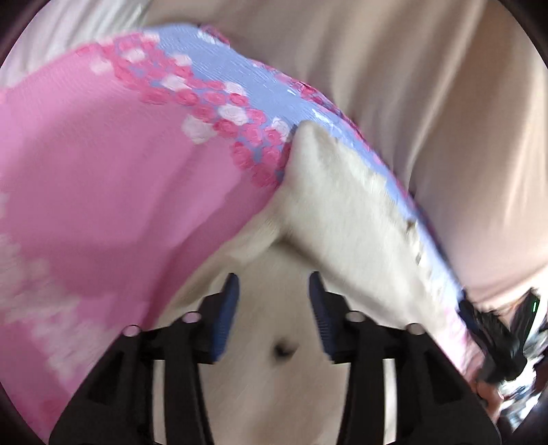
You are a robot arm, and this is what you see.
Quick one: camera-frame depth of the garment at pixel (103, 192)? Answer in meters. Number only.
0.114
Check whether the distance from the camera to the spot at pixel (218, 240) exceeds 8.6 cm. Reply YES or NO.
YES
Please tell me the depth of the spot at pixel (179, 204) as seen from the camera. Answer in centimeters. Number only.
14.6
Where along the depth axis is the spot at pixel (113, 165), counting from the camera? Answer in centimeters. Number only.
12.4
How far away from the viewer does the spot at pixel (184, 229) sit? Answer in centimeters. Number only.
14.1
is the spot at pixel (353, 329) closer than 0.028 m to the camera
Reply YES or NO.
NO
